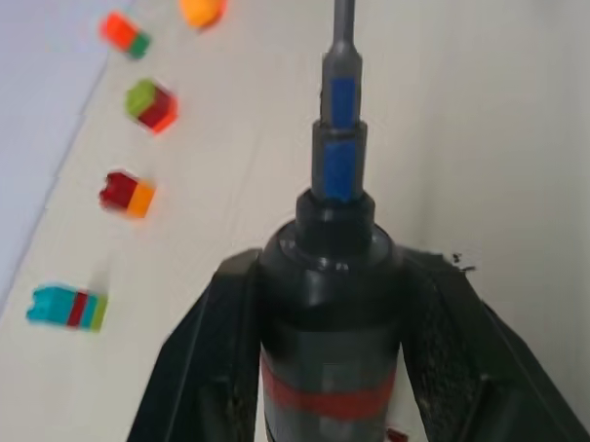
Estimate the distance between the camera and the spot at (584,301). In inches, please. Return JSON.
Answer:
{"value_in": 5.4}
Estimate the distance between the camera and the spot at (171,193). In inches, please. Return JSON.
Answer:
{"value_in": 13.5}
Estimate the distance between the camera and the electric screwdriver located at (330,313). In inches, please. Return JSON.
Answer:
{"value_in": 2.9}
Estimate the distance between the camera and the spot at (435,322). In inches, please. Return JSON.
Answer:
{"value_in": 2.8}
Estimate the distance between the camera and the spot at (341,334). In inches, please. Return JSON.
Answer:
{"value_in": 3.0}
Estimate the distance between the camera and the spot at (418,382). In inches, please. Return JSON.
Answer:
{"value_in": 3.1}
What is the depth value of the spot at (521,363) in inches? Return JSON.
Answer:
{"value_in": 2.4}
